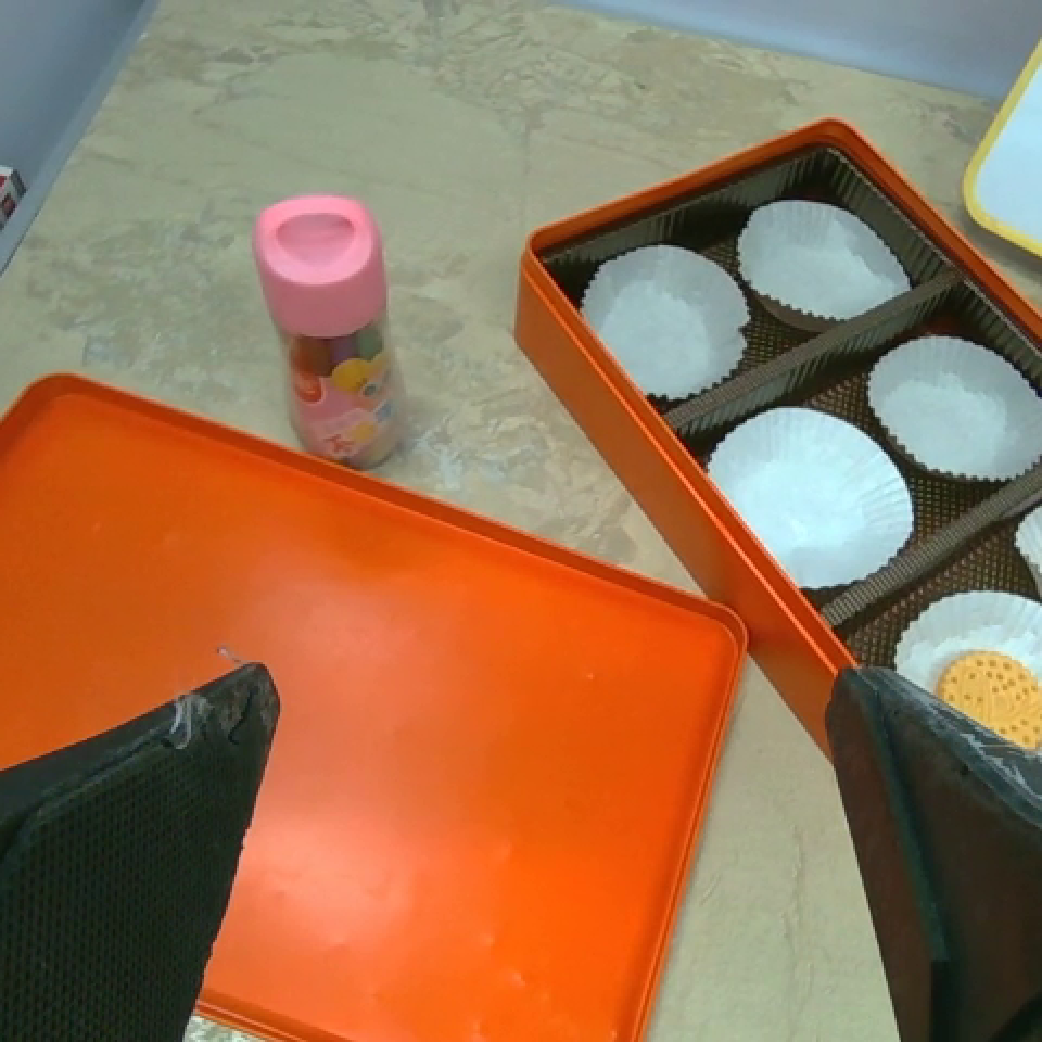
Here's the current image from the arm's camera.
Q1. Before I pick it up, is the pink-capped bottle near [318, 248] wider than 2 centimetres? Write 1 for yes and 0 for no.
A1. 1

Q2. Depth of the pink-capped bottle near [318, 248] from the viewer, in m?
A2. 0.310

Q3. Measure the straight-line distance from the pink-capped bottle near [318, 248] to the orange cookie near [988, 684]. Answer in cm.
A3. 31.2

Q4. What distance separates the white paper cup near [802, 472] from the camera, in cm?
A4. 42.9

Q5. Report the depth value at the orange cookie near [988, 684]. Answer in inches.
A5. 15.4

